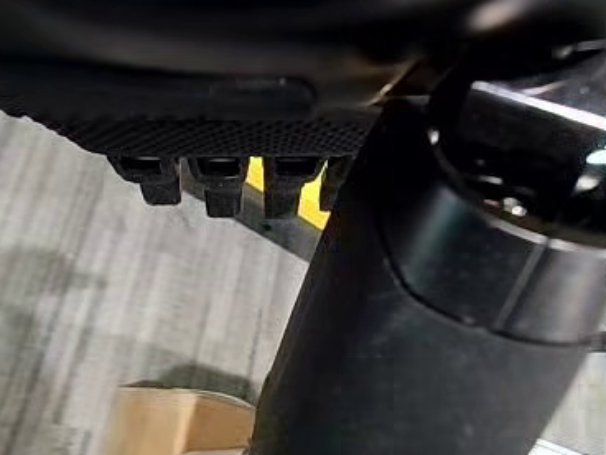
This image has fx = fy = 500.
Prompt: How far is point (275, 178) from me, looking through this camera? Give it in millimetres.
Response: Roughly 135 mm.

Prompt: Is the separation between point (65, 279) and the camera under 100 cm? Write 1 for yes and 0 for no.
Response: 1

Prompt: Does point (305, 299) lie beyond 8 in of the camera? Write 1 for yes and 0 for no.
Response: 0

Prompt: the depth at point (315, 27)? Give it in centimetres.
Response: Depth: 5.1 cm.

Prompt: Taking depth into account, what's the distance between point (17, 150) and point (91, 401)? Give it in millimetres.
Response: About 324 mm, straight-line.

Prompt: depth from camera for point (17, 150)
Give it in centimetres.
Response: Its depth is about 59.6 cm.

